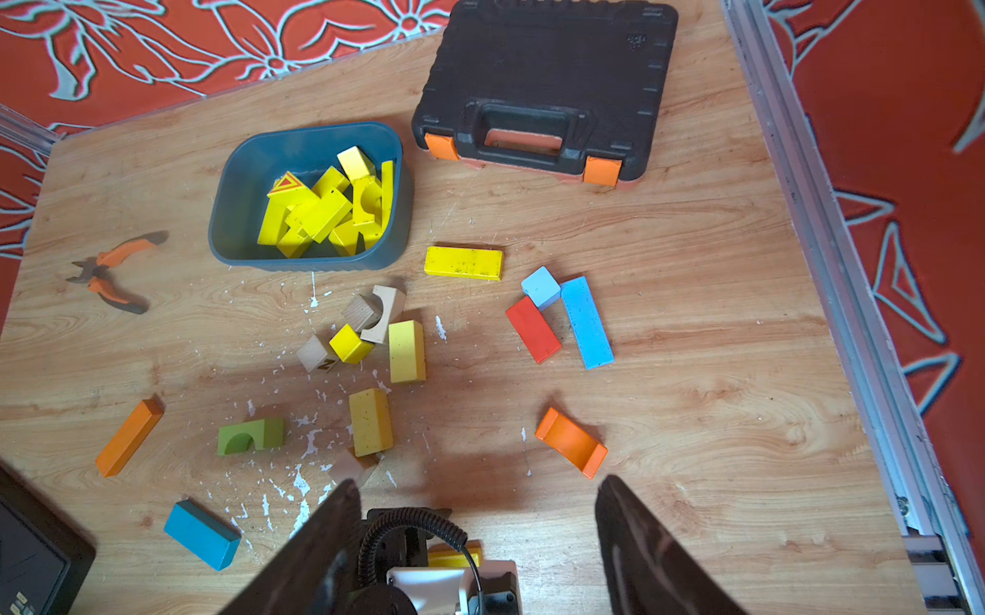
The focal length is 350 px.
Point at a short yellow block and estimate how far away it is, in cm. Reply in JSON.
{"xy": [449, 261], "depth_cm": 40.1}
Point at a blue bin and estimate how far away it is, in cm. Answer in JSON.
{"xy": [302, 150], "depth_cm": 45.7}
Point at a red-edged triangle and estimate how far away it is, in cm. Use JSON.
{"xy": [289, 182], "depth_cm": 43.0}
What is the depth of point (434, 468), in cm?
36.1
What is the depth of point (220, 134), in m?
0.559
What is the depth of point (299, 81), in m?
0.551
